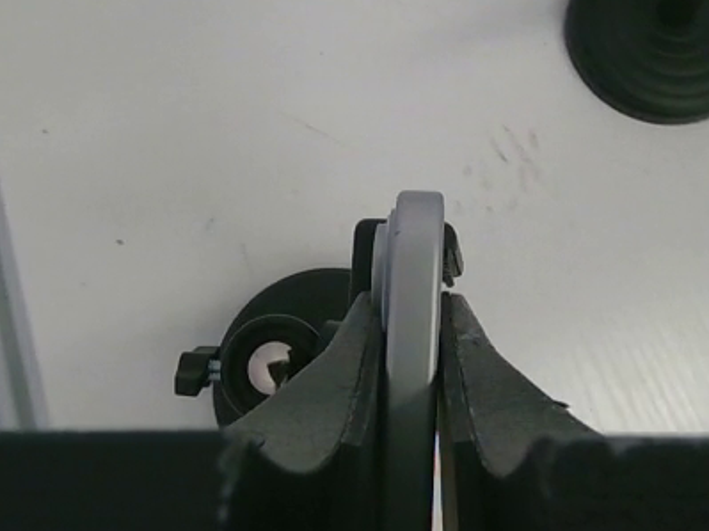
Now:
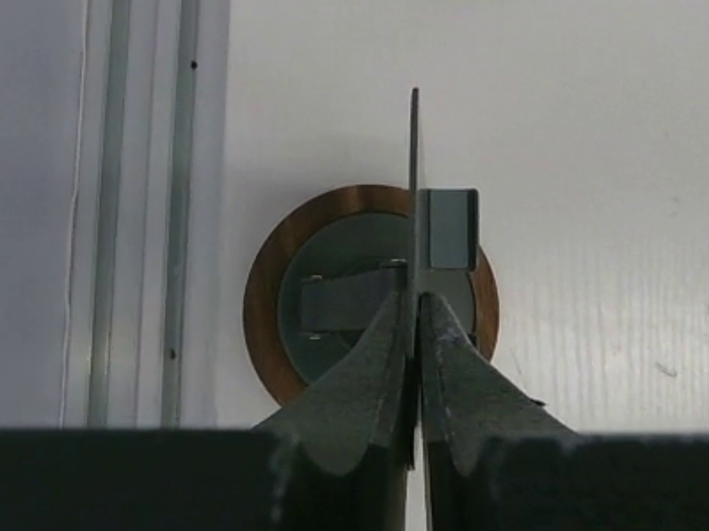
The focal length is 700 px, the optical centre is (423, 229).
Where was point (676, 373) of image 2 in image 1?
out of view
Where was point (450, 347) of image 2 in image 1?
on the gripper
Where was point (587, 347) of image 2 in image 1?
out of view
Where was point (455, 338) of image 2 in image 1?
on the gripper
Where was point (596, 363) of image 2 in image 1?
out of view
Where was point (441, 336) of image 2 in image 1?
on the gripper
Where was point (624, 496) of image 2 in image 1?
on the gripper
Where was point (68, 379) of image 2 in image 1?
out of view
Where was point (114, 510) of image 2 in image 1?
on the gripper
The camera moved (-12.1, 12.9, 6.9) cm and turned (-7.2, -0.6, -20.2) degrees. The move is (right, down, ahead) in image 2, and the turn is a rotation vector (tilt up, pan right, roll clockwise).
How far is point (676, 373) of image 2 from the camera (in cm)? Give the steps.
Match in image 1: out of view, so can't triangulate
Estimated depth: about 27.0 cm
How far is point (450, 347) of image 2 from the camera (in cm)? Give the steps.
Match in image 1: it moves with the camera, so can't triangulate
Estimated depth: about 11.0 cm
